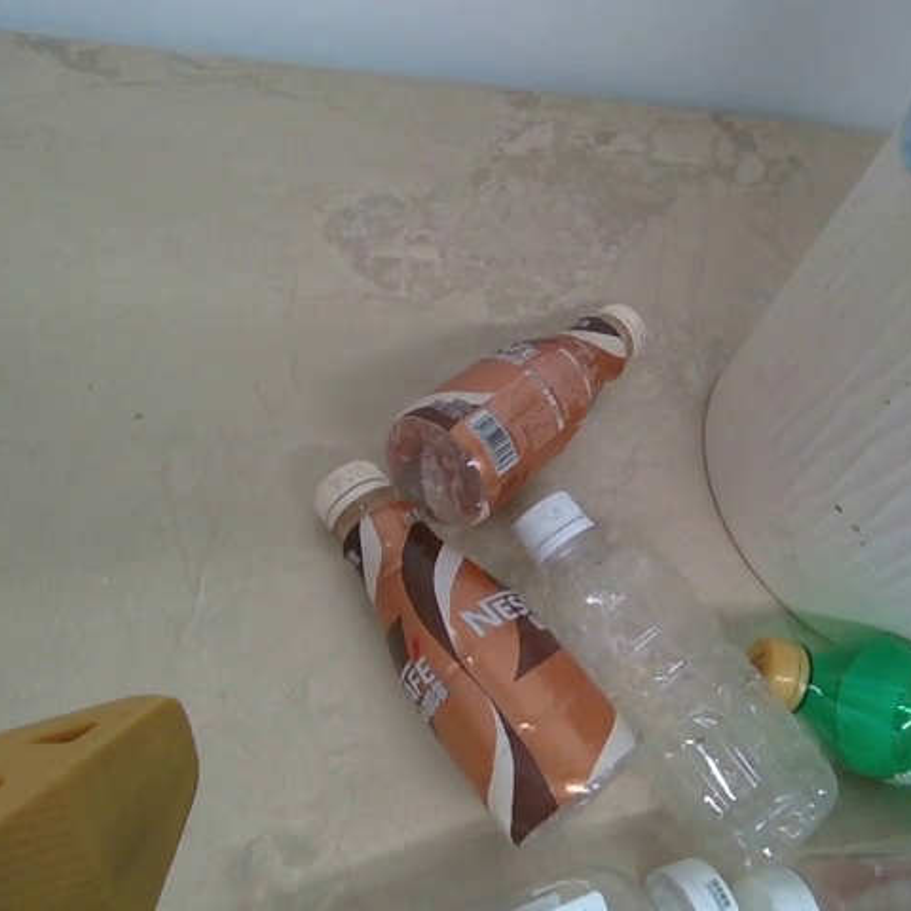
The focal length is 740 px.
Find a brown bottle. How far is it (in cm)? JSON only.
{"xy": [469, 441], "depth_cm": 29.8}
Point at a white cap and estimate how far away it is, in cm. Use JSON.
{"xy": [553, 520], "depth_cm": 31.5}
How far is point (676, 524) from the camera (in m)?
0.39
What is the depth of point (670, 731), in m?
0.28
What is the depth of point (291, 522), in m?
0.33
